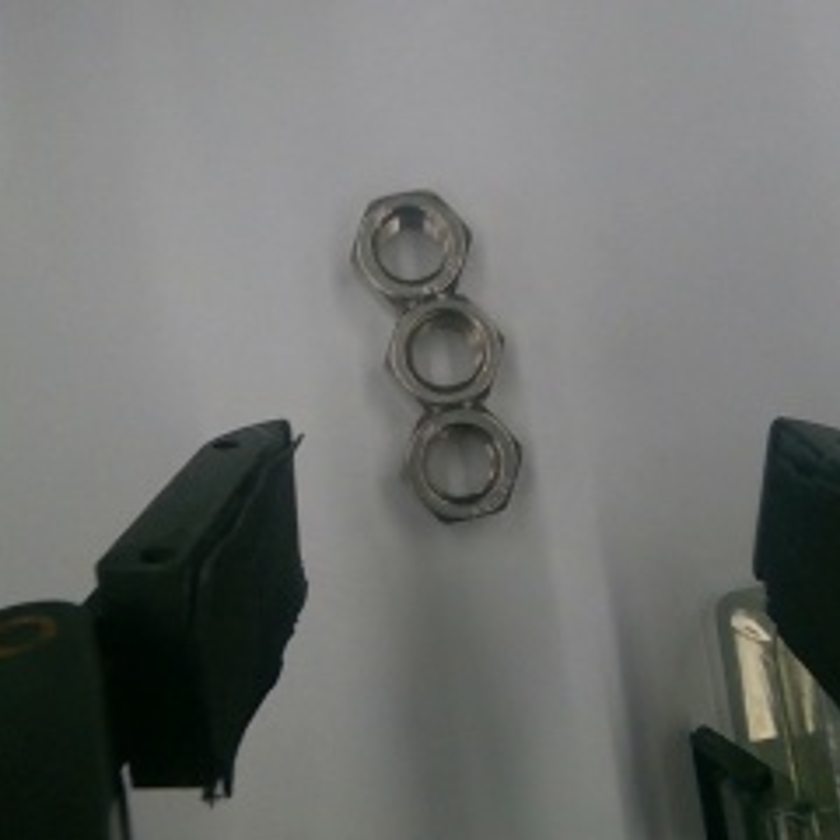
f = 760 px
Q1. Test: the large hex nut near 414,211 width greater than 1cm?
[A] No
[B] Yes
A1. [B]

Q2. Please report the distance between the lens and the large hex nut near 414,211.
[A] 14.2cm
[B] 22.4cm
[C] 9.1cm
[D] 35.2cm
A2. [A]

